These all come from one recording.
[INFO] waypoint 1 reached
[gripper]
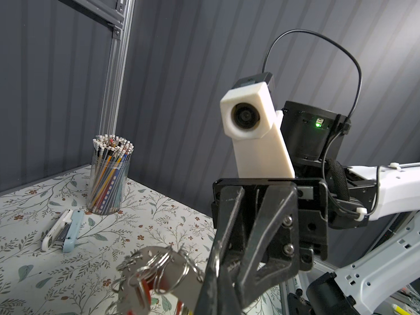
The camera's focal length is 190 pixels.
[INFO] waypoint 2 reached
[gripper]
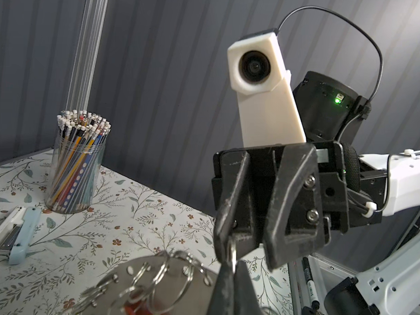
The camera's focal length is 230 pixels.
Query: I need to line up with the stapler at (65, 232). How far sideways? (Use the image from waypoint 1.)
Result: 0.31 m left or so.
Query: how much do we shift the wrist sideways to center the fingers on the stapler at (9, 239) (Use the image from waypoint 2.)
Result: Should be 0.34 m left.
